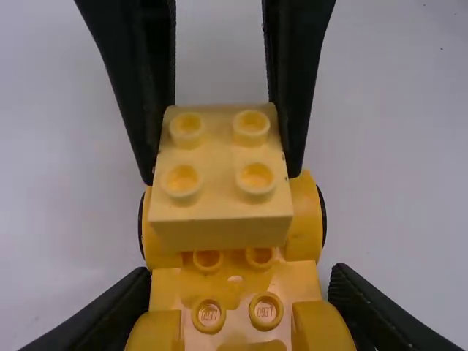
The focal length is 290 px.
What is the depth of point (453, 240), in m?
0.115
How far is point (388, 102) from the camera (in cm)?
16.3
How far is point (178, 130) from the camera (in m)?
0.074
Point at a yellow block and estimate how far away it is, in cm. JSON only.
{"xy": [223, 212], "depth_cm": 6.3}
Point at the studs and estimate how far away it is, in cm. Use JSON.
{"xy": [207, 260], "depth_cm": 8.3}
